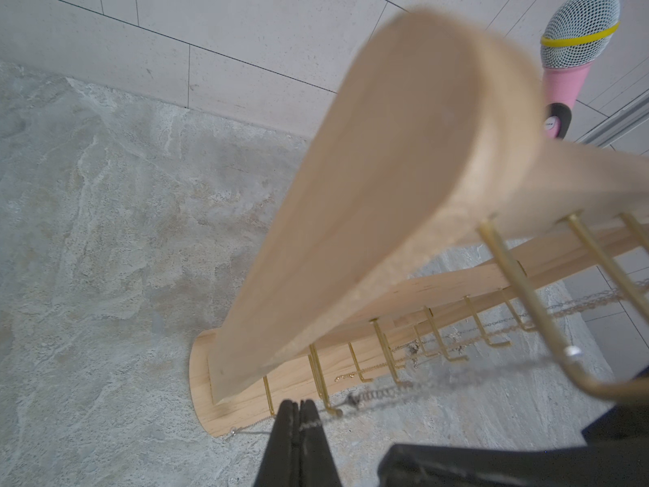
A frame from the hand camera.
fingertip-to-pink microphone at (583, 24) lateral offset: Right by 24 cm.
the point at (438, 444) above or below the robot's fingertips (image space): Below.
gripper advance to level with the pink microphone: 23 cm.
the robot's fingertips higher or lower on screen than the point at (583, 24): Lower.
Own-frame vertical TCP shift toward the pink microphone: Up.
